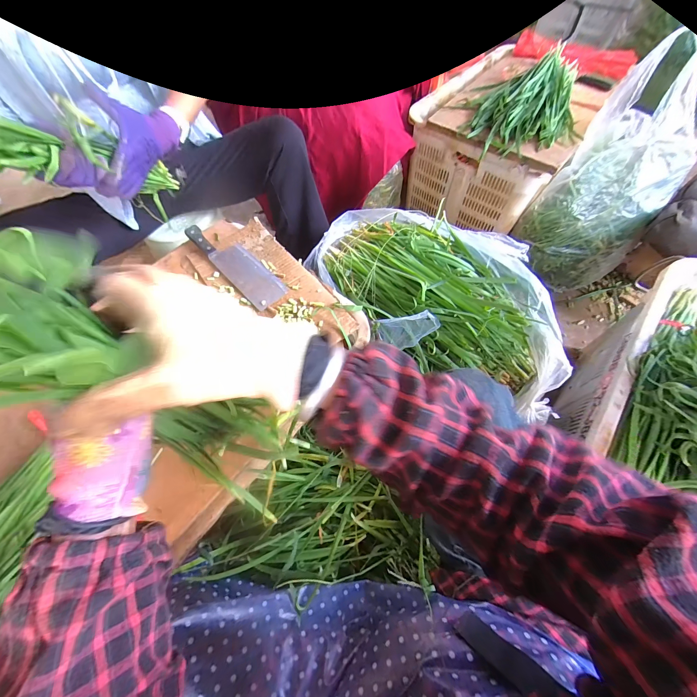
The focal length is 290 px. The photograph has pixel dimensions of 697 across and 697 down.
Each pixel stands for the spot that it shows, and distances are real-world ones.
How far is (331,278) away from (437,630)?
57.7 centimetres

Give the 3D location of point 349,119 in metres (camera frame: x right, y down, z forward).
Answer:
(0.003, -0.599, 0.771)

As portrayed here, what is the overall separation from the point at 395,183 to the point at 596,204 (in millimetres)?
553

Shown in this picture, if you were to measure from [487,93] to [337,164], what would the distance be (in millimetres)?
463

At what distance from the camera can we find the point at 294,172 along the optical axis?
0.703m

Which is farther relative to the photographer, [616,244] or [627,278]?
[627,278]

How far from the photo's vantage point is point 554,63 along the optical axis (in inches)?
31.26

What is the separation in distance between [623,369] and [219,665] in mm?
692

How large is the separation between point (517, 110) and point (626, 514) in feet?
3.092

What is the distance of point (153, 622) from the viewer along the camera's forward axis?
19.4 cm

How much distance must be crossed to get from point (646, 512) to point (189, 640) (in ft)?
1.403

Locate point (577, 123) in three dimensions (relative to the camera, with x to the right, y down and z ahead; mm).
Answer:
(603, -591, 775)

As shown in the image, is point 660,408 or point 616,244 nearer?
point 660,408

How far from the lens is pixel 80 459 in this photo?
6.99 inches

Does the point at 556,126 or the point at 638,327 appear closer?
the point at 638,327

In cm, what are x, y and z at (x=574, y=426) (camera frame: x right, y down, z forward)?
(44.4, 15.3, 58.0)

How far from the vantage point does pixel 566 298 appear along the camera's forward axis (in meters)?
0.945

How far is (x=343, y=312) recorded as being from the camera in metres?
0.532

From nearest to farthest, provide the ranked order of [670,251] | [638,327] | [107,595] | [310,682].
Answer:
[107,595], [310,682], [638,327], [670,251]

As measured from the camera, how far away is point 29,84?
499 mm

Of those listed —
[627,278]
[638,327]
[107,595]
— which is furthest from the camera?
[627,278]

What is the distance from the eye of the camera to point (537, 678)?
0.253 metres

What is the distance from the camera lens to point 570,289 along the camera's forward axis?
91.9cm
